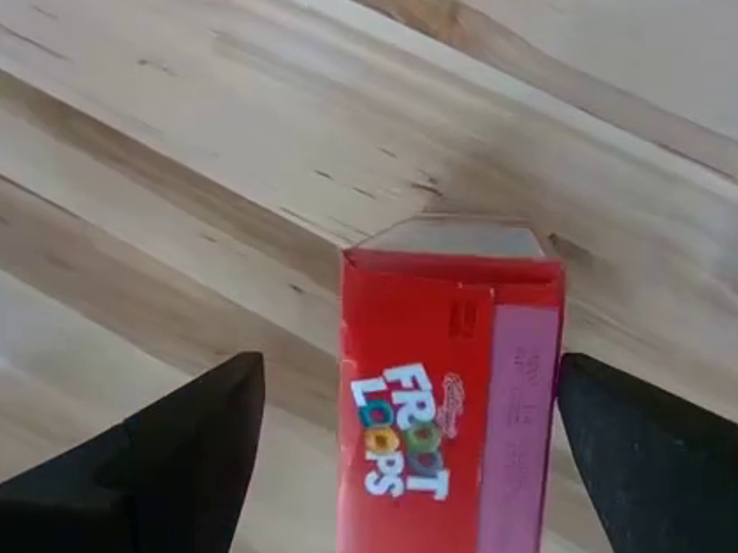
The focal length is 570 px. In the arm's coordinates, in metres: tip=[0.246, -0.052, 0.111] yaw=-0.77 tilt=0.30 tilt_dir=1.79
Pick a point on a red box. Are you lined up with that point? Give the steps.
Red box: at (452, 327)
Where the gripper would land: (419, 381)
Error right in the image ≈ 0.006 m
Error up in the image ≈ 0.011 m
Image right, in the arm's axes = (cos(yaw), sin(yaw)) = (cos(-0.77), sin(-0.77)) = (0.718, -0.696)
Image up, in the arm's axes = (-sin(yaw), cos(yaw)) = (0.696, 0.718)
Move = error right * image right + error up * image up = 0.006 * (0.718, -0.696) + 0.011 * (0.696, 0.718) = (0.012, 0.004) m
Goal = tip + move = (0.246, -0.052) + (0.012, 0.004) = (0.258, -0.048) m
Distance to move = sqrt(0.012^2 + 0.004^2) = 0.013 m
Lined up (within 0.02 m)? 0.013 < 0.02, so yes
